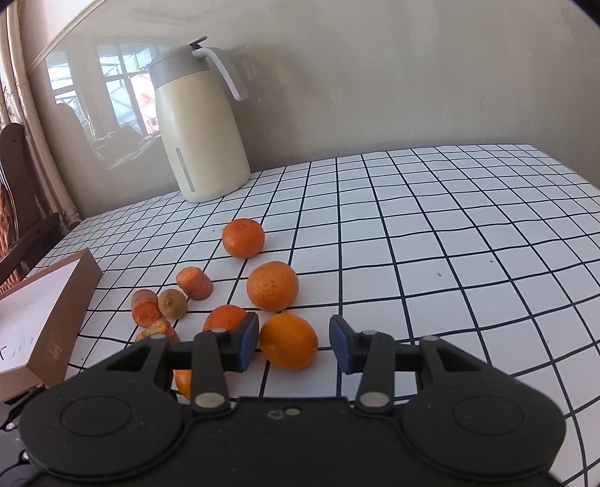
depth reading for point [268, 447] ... 4 centimetres
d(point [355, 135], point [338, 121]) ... 4 centimetres
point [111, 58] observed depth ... 42 centimetres
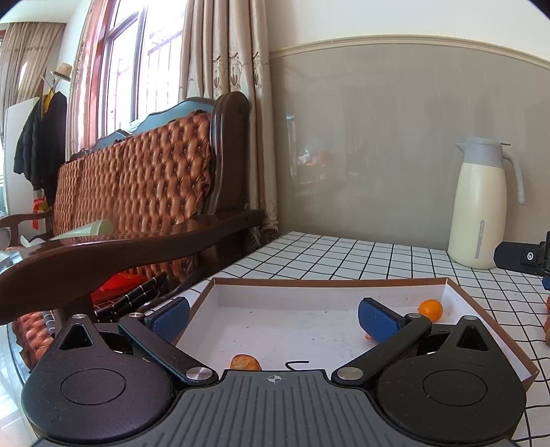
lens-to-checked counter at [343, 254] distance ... 54 centimetres
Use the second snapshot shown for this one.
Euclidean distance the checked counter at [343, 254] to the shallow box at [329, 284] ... 23 centimetres
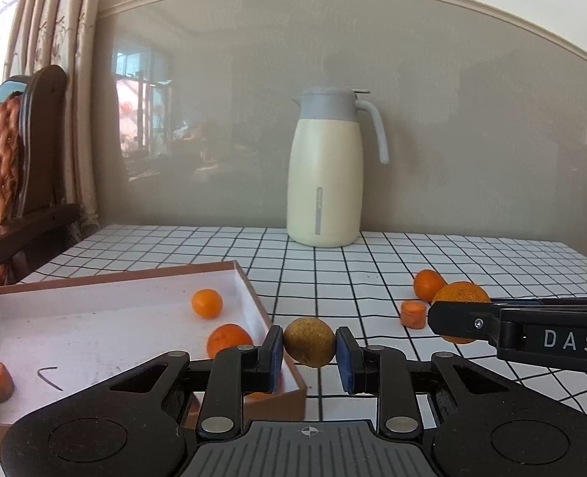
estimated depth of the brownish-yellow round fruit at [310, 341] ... 14 centimetres
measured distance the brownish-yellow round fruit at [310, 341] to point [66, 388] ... 23 centimetres
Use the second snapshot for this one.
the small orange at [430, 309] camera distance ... 27 centimetres
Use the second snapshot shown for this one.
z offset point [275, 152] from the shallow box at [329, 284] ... 41 centimetres
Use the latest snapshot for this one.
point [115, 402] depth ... 6 centimetres
